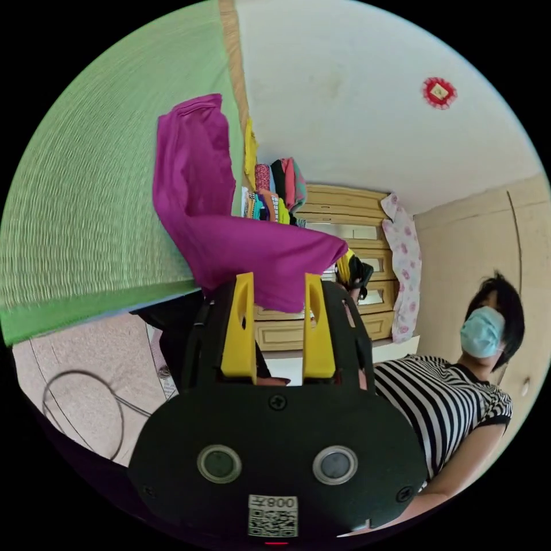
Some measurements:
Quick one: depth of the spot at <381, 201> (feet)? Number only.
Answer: 4.9
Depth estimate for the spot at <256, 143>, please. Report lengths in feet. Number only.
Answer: 2.8
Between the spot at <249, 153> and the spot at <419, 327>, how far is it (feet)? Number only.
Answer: 8.2
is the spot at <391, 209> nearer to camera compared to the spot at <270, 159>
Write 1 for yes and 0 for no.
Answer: 0
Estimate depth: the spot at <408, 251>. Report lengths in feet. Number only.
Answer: 5.0
